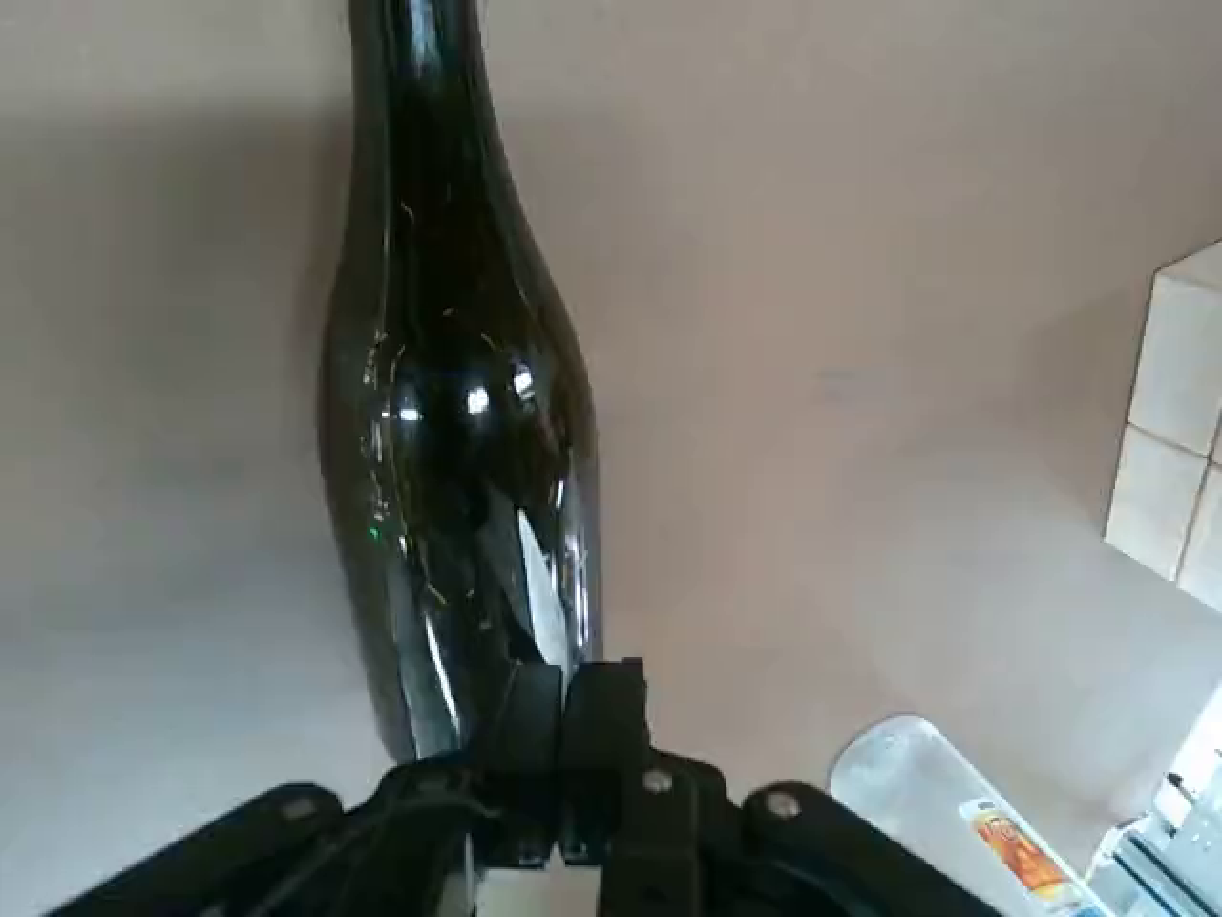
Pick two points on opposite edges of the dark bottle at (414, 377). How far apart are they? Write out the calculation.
Actual size: about 7.3 cm
Edge pixels: (321, 383), (584, 368)
Size in the image = sqrt((584 - 321)^2 + (383 - 368)^2) = 263 px
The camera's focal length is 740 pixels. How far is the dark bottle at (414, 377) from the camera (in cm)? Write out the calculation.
Depth = focal length * actual size / size in the image = 740 * 7.3 / 263 = 20.5 cm
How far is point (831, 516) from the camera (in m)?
0.378
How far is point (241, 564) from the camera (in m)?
0.264
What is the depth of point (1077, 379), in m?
0.405
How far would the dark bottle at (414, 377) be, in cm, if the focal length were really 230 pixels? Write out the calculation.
Depth = focal length * actual size / size in the image = 230 * 7.3 / 263 = 6.4 cm
